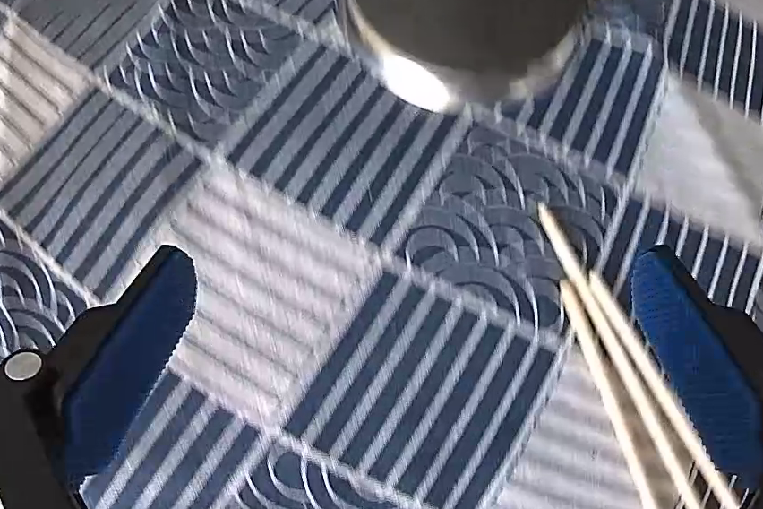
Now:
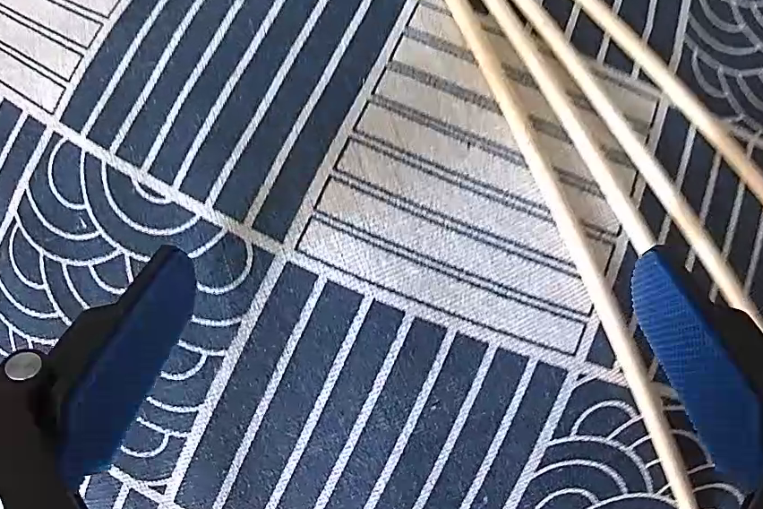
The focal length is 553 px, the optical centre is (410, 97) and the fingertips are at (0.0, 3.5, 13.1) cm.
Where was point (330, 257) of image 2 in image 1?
out of view
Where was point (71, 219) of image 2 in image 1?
[294, 507]
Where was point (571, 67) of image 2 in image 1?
[677, 424]
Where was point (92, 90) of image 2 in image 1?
[308, 409]
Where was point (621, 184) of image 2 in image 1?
[701, 504]
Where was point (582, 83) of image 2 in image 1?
[684, 437]
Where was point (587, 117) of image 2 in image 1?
[685, 463]
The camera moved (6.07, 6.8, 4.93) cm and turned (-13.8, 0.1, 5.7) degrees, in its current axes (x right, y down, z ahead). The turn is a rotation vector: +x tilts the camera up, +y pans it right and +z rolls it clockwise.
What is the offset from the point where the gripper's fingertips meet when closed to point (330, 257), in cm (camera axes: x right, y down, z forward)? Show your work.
Match in image 1: out of view, so can't triangulate
Depth ≈ 12.3 cm
Right of the camera ≈ -1.9 cm
Down from the camera ≈ 3.7 cm
From the fingertips = (right, down, depth) − fingertips = (-1.9, 3.7, 12.3) − (0.0, 3.5, 13.1) = (-1.9, 0.2, -0.8) cm
Would closing now pinch that exact spot? yes
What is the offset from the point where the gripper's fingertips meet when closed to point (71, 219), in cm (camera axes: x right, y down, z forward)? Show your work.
Match in image 1: (294, 507)
Lens distortion: too large to triangulate
Depth ≈ 12.0 cm
Right of the camera ≈ -8.7 cm
Down from the camera ≈ 3.1 cm
From the fingertips = (right, down, depth) − fingertips = (-8.7, 3.1, 12.0) − (0.0, 3.5, 13.1) = (-8.7, -0.4, -1.1) cm
Would closing now pinch that exact spot? no
